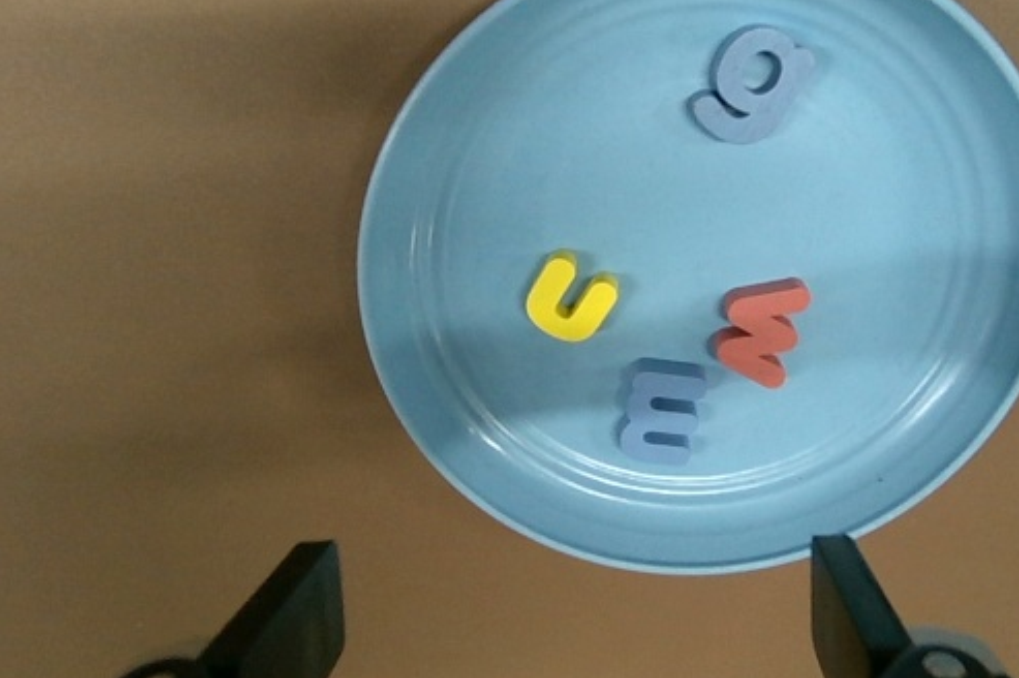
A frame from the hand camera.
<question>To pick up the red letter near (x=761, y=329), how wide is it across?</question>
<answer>24 millimeters</answer>
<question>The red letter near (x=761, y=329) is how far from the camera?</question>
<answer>244 millimeters</answer>
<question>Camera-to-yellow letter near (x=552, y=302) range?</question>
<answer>238 millimeters</answer>
